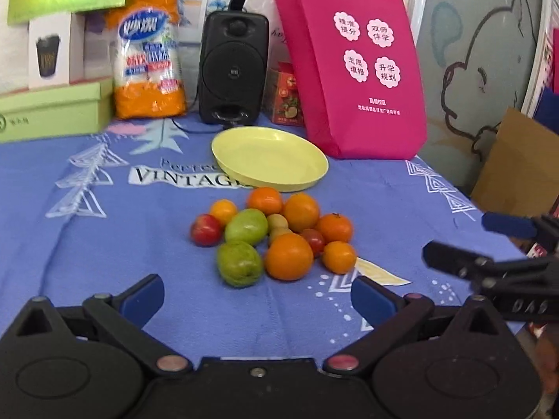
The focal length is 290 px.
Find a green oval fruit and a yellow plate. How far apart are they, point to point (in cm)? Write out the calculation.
Green oval fruit: at (240, 264), depth: about 24.0 cm
Yellow plate: at (257, 156), depth: about 46.8 cm
Gap in the image plane: about 13.0 cm
Depth gap = 46.8 - 24.0 = 22.8 cm
Distance = sqrt(gap in the image plane^2 + depth gap^2) = sqrt(13.0^2 + 22.8^2) = 26.2 cm
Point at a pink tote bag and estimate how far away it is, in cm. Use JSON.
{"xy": [351, 46], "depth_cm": 51.0}
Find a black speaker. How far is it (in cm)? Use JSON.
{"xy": [236, 37], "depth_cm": 47.5}
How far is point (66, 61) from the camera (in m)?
0.41
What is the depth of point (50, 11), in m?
0.36
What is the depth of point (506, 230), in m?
0.17
